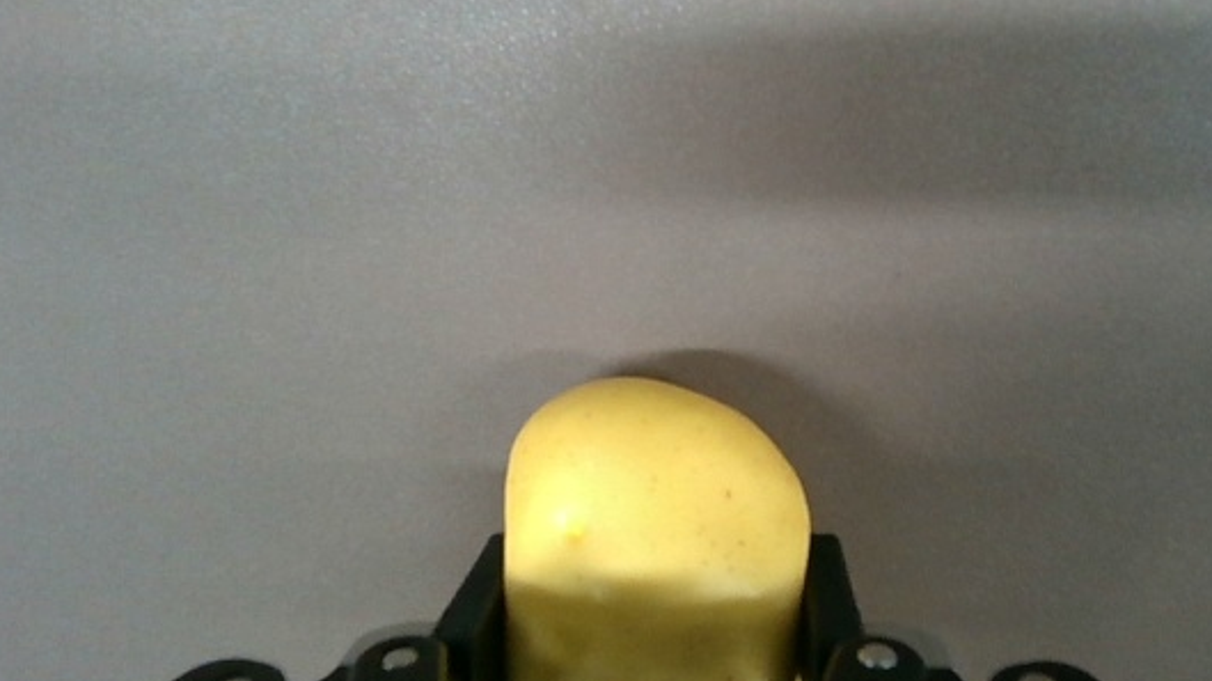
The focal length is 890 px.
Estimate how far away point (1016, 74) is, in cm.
14.4
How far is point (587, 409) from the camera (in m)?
0.133
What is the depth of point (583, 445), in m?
0.127
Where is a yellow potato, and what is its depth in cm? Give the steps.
Pixel: (654, 510)
Edge pixels: (506, 598), (795, 612)
Apparent size = sqrt((795 - 506)**2 + (612 - 598)**2) = 289 px
Physical size ~ 4.1 cm
Distance from the camera = focal length * physical size / apparent size = 890 * 4.1 / 289 = 12.6 cm
